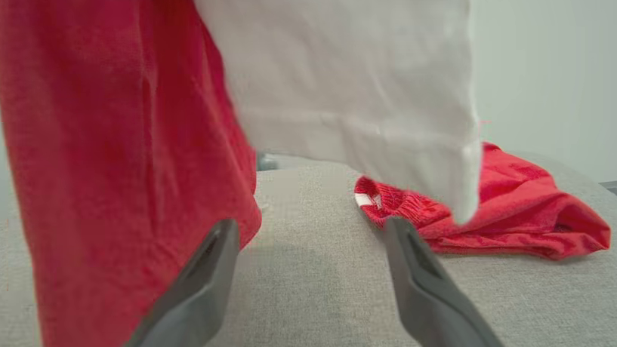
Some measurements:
the point at (521, 311) or the point at (261, 115) nearer camera: point at (261, 115)
distance camera to the point at (239, 325) (mm): 242
camera-to-point at (521, 106) distance (mm): 792
camera depth of the point at (513, 280) (mm): 264
more remote of the point at (490, 268) and the point at (571, 148): point at (571, 148)
